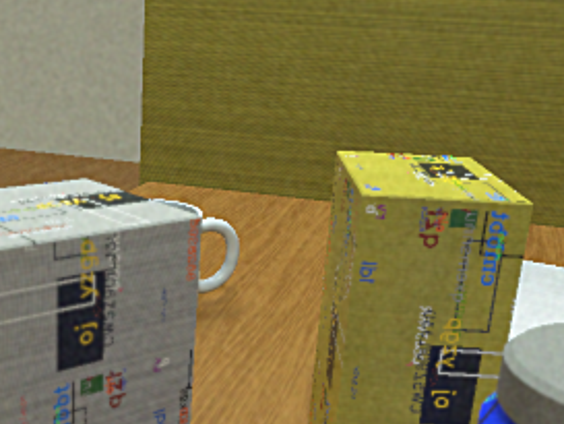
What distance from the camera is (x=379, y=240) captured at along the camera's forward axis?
0.351 m

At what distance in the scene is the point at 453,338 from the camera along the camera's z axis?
14.22 inches

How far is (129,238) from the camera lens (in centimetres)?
27.8

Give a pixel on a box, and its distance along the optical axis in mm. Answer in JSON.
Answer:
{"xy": [408, 350], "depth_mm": 362}

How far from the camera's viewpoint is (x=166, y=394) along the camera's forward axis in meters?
0.304

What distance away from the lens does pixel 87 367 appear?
277mm

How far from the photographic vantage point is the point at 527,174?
40.58 inches

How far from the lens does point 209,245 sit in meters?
0.861

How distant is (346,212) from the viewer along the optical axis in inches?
15.30
